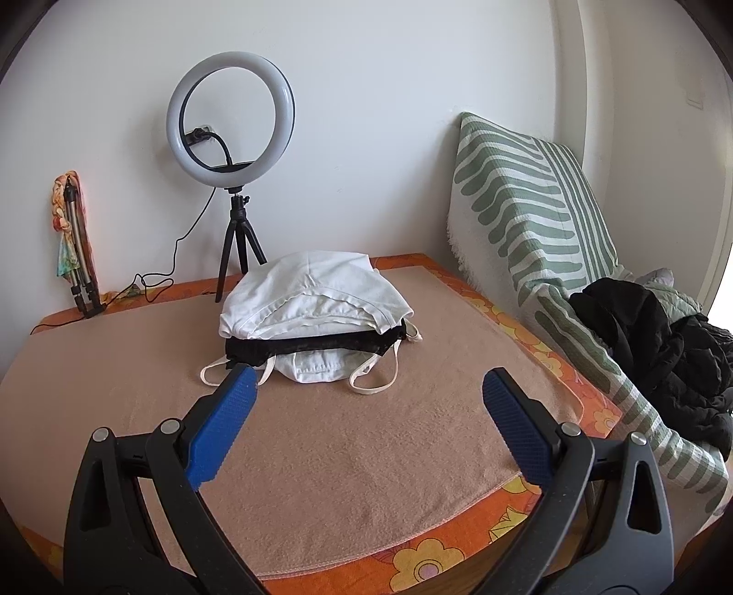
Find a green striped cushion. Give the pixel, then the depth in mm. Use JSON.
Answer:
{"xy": [527, 192], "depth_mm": 579}

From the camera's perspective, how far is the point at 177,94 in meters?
0.310

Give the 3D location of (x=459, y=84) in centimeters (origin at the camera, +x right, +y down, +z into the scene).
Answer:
(25.7, -54.2, 56.6)

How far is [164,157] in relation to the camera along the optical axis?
42.8 cm

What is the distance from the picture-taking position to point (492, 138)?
0.589 metres

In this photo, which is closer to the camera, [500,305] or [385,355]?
[385,355]

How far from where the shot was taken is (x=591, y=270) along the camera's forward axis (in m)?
0.653

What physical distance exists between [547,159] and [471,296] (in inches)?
21.39

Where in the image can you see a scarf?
(73, 246)

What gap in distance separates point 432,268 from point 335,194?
301mm

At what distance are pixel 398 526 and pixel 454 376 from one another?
22.7 centimetres

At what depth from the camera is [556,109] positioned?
691 millimetres

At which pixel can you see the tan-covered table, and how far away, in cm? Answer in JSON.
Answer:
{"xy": [367, 457], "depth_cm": 26.6}

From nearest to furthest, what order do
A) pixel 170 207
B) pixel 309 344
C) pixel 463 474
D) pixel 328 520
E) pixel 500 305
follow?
1. pixel 328 520
2. pixel 463 474
3. pixel 309 344
4. pixel 170 207
5. pixel 500 305

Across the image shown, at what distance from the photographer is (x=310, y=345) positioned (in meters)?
0.359

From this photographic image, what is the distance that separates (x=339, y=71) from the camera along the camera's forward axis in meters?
0.472

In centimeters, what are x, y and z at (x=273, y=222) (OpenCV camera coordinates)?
(-20.0, -15.2, 60.1)

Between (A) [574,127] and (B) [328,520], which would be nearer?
(B) [328,520]

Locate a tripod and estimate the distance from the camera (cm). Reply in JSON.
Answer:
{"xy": [237, 211], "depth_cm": 47.7}

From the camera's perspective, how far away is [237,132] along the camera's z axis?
467 mm

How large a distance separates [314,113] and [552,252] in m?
0.638
